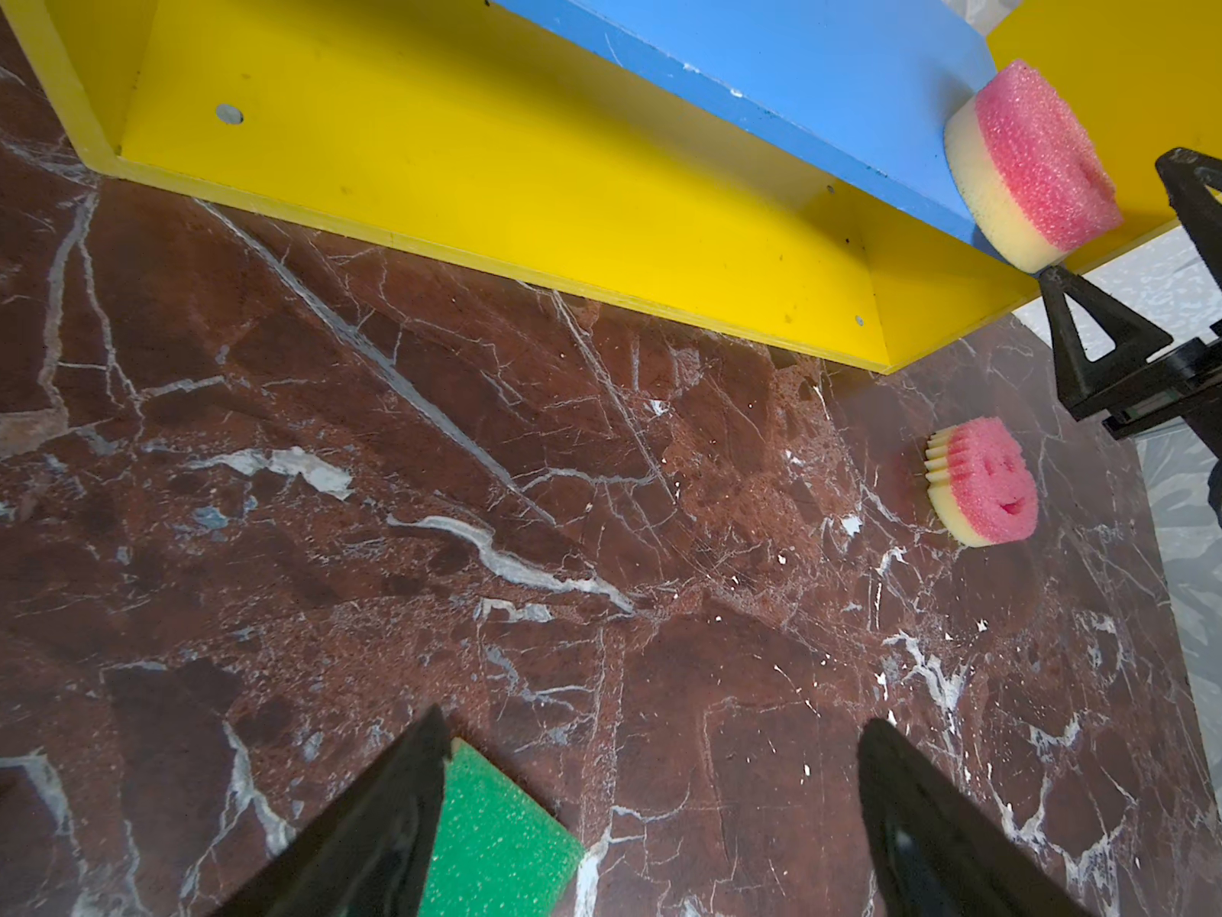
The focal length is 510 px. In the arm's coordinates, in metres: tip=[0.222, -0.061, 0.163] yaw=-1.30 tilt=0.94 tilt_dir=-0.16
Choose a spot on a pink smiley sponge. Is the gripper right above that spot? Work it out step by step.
Pink smiley sponge: pixel (981, 485)
Going straight down, the gripper lands at: (459, 704)
Offset right in the image ≈ 0.382 m
Offset up in the image ≈ 0.138 m
Image right, in the arm's axes = (cos(yaw), sin(yaw)) = (cos(-1.30), sin(-1.30)) = (0.267, -0.964)
Image up, in the arm's axes = (-sin(yaw), cos(yaw)) = (0.964, 0.267)
Move = offset right * image right + offset up * image up = 0.382 * (0.267, -0.964) + 0.138 * (0.964, 0.267) = (0.235, -0.331) m
New position = tip + move = (0.222, -0.061) + (0.235, -0.331) = (0.457, -0.392) m
Distance to move = sqrt(0.235^2 + (-0.331)^2) = 0.406 m
Lined up (within 0.02 m)? 0.406 >= 0.02, so no
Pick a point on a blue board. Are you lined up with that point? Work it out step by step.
Blue board: pixel (844, 81)
Going straight down, the gripper lands at: (459, 704)
Offset right in the image ≈ 0.120 m
Offset up in the image ≈ 0.263 m
Image right, in the arm's axes = (cos(yaw), sin(yaw)) = (cos(-1.30), sin(-1.30)) = (0.267, -0.964)
Image up, in the arm's axes = (-sin(yaw), cos(yaw)) = (0.964, 0.267)
Move = offset right * image right + offset up * image up = 0.120 * (0.267, -0.964) + 0.263 * (0.964, 0.267) = (0.286, -0.045) m
New position = tip + move = (0.222, -0.061) + (0.286, -0.045) = (0.508, -0.106) m
Distance to move = sqrt(0.286^2 + (-0.045)^2) = 0.290 m
Lined up (within 0.02 m)? 0.290 >= 0.02, so no
